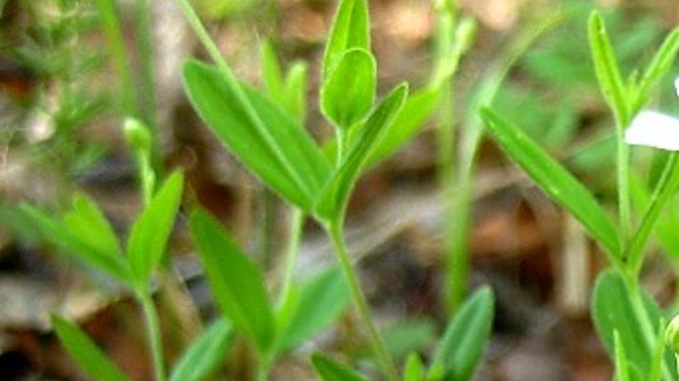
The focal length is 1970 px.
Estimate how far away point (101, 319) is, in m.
0.156
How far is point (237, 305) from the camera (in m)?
0.117
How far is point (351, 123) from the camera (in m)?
0.102
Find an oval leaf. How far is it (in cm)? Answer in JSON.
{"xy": [553, 181], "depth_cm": 10.2}
